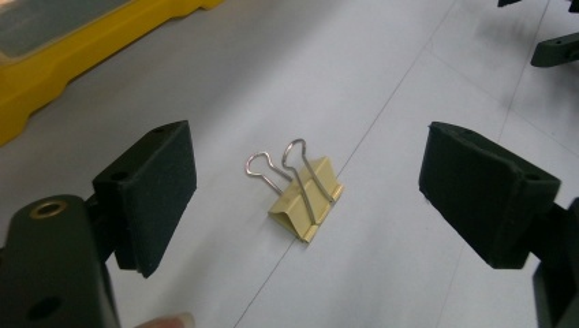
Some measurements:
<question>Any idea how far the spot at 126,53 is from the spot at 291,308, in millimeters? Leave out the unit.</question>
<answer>180</answer>
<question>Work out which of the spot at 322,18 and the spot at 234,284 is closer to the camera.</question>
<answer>spot at 234,284</answer>
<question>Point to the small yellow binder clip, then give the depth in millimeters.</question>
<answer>306,205, 157 millimetres</answer>
